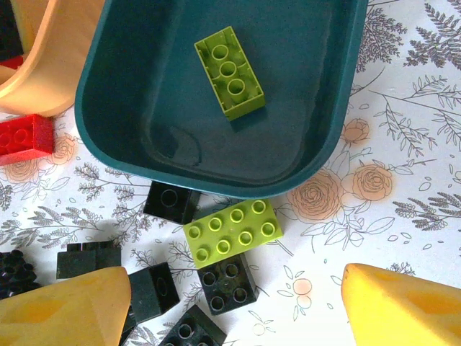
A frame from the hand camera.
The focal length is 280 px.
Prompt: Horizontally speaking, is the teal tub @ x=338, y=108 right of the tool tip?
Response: yes

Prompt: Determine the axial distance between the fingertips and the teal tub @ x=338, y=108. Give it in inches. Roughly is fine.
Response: Roughly 3 in.

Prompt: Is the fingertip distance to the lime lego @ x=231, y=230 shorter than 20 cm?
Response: yes

